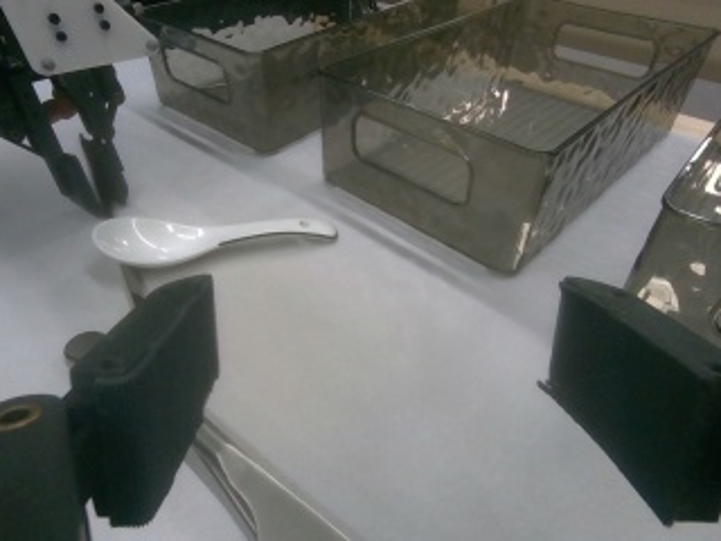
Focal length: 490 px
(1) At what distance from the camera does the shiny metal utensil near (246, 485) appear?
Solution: 7.2 inches
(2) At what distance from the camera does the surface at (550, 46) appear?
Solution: 17.4 inches
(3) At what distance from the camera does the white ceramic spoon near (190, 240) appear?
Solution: 11.2 inches
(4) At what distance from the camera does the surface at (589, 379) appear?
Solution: 3.6 inches
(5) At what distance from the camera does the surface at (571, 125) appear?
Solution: 16.3 inches
